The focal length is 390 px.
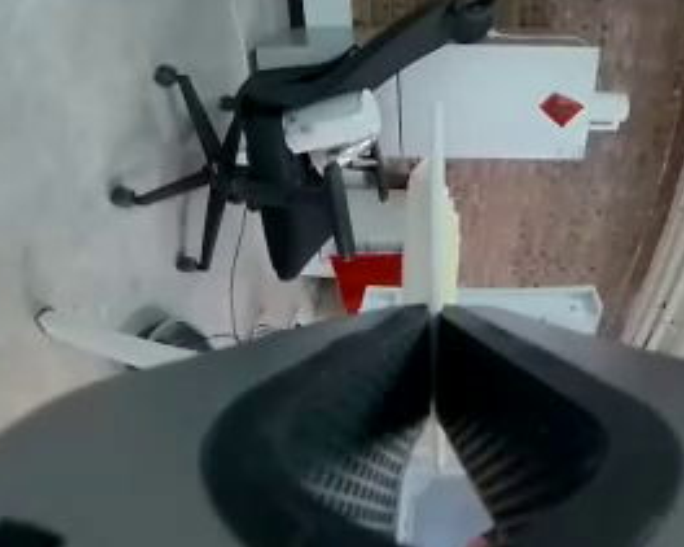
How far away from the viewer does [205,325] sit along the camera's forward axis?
1439 mm

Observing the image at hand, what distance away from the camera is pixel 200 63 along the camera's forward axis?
3.701 ft

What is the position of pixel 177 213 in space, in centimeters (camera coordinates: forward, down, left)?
(120.1, -15.6, 50.3)

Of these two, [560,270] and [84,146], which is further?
[560,270]

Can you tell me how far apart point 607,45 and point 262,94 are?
5.553 feet

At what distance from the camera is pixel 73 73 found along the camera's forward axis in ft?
2.425

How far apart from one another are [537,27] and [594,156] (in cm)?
83.3

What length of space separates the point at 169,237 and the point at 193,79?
19.13 inches

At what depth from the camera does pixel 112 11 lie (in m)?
0.765

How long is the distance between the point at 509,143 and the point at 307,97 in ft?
2.893

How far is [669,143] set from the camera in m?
1.650

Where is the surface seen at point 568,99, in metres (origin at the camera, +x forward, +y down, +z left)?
(1.164, -0.587, -0.826)

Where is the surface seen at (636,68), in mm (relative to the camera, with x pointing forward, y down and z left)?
(1417, -928, -1486)

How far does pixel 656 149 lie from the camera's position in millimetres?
1690

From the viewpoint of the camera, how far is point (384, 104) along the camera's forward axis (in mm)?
1341

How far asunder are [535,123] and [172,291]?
1369mm

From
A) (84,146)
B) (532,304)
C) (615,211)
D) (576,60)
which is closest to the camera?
(532,304)

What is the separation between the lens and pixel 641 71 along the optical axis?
141.6 centimetres

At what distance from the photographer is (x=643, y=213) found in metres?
1.995

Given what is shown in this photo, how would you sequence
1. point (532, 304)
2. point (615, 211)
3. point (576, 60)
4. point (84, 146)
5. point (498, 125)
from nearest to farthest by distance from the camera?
point (532, 304) < point (84, 146) < point (576, 60) < point (498, 125) < point (615, 211)

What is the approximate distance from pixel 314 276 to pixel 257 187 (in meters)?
1.542

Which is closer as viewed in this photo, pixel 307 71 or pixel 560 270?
pixel 307 71

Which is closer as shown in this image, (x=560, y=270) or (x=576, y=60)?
(x=576, y=60)
